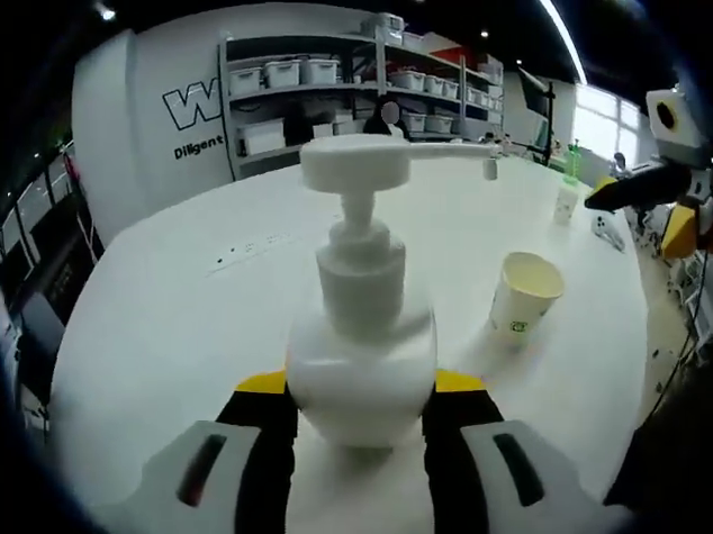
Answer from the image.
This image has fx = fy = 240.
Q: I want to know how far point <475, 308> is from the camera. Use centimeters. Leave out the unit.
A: 27.1
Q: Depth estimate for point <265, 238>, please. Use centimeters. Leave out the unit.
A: 43.8
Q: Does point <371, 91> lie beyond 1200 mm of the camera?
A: Yes
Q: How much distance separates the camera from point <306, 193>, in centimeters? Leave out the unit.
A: 63.8
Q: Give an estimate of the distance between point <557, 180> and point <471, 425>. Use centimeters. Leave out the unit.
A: 157.8
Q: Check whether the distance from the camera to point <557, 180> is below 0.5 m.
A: No
